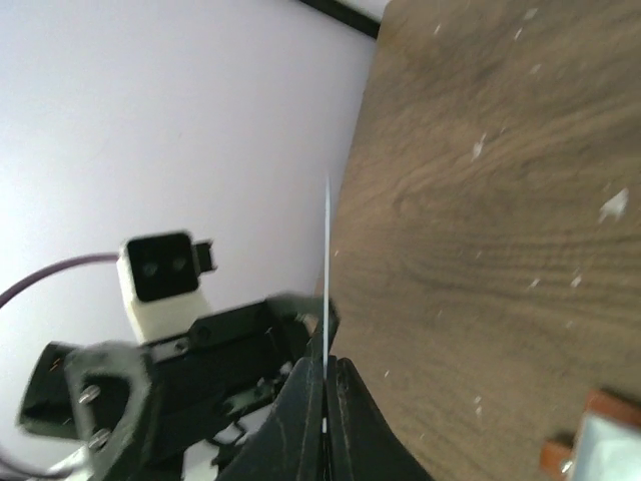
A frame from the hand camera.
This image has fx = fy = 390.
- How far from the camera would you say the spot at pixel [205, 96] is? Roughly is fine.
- 707mm
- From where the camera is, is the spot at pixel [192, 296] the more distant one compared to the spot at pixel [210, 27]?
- no
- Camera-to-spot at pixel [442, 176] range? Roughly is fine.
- 452mm
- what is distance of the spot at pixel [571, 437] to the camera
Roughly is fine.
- 252mm
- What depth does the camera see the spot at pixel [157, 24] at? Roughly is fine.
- 677mm
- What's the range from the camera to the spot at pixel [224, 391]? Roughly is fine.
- 234mm
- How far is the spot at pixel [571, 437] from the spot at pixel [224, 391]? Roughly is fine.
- 226mm
